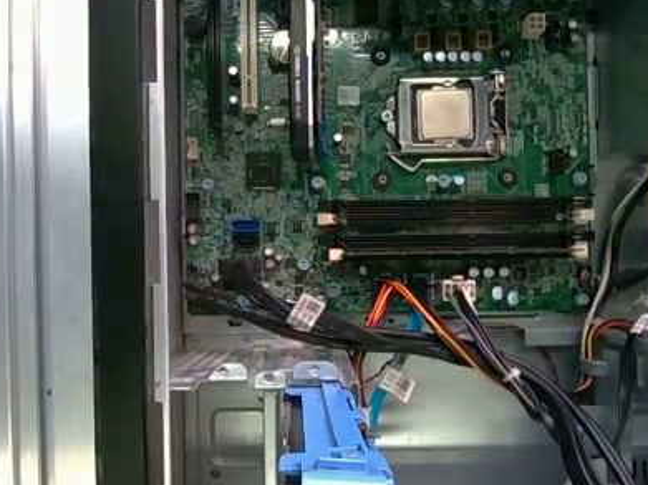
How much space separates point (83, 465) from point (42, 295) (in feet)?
0.367

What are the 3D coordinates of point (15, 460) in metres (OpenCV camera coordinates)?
(-0.198, 0.141, 0.403)

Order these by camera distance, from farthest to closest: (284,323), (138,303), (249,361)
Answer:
(284,323) → (249,361) → (138,303)

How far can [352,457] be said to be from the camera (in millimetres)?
150

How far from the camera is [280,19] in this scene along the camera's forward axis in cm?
39.8

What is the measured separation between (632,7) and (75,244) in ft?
1.157

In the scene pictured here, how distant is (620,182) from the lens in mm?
413

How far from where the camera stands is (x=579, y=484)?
0.293m

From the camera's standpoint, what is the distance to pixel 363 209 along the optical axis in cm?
39.2

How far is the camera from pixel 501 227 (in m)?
0.396

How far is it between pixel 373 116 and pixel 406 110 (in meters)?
0.020

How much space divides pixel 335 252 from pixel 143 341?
158 mm

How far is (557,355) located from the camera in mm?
405

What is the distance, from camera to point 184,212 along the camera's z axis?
38.5cm

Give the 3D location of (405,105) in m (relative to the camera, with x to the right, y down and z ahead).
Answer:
(0.048, -0.081, 0.398)

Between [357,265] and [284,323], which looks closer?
[284,323]

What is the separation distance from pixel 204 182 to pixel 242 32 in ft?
0.300

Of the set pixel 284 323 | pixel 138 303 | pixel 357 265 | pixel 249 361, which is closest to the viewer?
pixel 138 303

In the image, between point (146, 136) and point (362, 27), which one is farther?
point (362, 27)

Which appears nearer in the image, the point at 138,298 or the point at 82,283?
the point at 138,298

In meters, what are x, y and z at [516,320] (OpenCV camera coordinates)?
(0.118, 0.048, 0.407)

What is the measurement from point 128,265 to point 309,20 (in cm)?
16.6

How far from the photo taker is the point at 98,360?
0.233 meters
